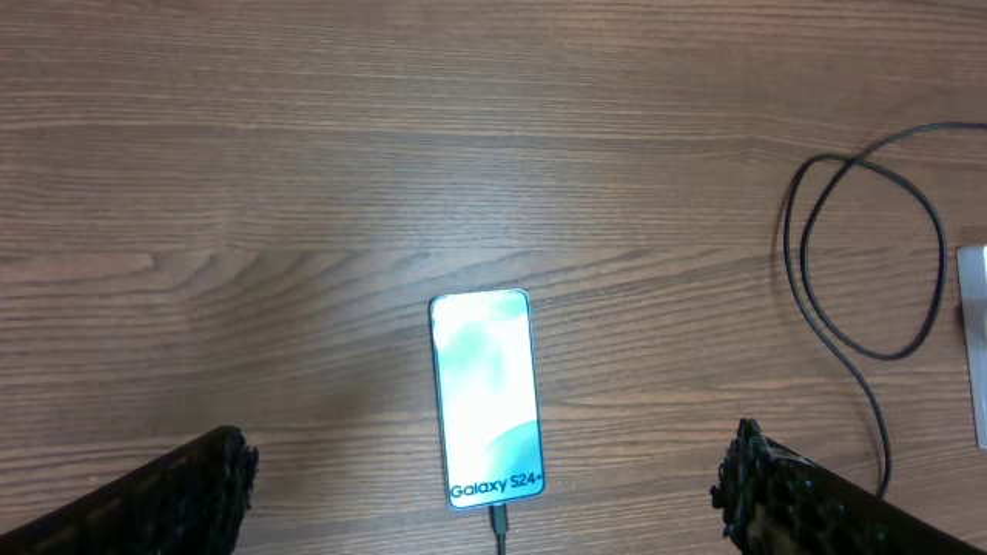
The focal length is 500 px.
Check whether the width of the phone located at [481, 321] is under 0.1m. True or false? true
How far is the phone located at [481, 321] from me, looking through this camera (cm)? The depth is 37.8cm.
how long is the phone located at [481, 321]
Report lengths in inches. It measures roughly 6.1in.
